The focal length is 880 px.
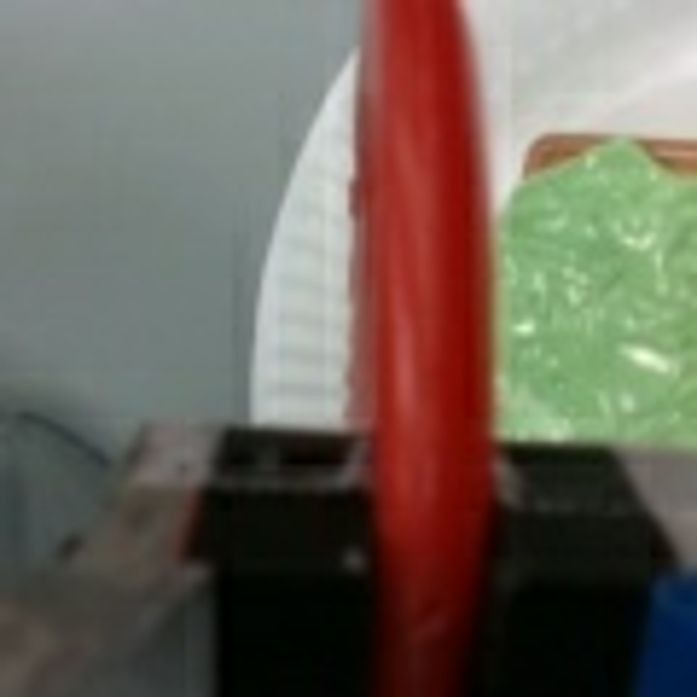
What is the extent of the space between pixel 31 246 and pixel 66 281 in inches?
0.88

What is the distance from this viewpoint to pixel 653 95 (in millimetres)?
176

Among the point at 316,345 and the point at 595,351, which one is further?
the point at 316,345

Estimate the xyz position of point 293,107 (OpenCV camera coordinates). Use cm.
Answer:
(-2.3, -7.5, 24.8)

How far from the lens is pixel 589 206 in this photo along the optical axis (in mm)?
167

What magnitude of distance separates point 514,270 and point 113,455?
17.0cm

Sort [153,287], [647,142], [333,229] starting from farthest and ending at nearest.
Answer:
[153,287]
[333,229]
[647,142]

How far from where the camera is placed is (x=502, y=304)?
7.04 inches

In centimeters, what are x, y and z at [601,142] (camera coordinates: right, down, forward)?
(4.2, -4.4, 16.7)

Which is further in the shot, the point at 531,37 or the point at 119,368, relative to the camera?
the point at 119,368

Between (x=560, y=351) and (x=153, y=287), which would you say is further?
(x=153, y=287)

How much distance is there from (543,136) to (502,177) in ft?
0.074

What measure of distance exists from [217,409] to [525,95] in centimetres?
13.1

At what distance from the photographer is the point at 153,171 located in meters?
0.279

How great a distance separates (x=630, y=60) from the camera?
0.177m

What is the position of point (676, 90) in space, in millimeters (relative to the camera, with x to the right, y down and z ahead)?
(58, -56, 174)

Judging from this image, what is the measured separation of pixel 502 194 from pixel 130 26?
0.153 m

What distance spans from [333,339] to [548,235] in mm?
65

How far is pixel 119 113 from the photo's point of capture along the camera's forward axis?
286mm

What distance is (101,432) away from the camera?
0.296 metres

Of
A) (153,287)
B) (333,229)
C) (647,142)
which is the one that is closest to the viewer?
(647,142)

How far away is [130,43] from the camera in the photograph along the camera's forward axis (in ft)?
0.925

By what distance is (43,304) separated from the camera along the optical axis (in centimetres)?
31.1
